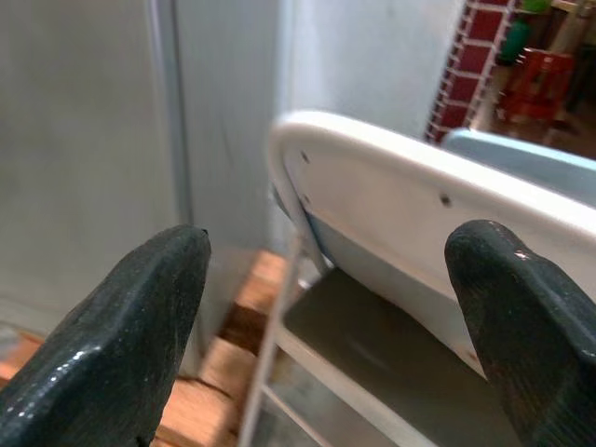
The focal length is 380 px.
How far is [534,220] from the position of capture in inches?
8.92

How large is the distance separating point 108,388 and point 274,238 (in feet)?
3.068

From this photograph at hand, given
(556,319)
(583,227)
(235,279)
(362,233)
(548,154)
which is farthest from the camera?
(235,279)

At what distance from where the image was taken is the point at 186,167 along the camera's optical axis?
47.0cm

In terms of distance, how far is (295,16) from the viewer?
701 millimetres

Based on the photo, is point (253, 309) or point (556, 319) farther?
point (253, 309)

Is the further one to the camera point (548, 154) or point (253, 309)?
point (253, 309)

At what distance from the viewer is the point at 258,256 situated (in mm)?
923

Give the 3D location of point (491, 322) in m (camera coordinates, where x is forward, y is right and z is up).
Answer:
(0.081, 0.042, -0.022)

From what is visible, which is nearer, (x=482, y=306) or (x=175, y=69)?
(x=482, y=306)

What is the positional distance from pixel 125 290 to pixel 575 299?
78 mm

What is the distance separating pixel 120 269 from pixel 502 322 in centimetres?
7.7

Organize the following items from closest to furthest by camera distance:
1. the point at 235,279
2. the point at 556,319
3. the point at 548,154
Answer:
1. the point at 556,319
2. the point at 548,154
3. the point at 235,279

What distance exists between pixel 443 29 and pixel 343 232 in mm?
464

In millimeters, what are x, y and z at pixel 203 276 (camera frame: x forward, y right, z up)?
(99, -24, -15)

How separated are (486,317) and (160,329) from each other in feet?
0.225

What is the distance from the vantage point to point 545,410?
0.215 ft

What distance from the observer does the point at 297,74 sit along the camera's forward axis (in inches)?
30.14

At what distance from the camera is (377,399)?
45.5 centimetres

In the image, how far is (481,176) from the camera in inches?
9.56

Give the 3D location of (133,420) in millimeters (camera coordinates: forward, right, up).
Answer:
(65, -28, -35)

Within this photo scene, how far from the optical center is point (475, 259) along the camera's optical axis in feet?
0.284
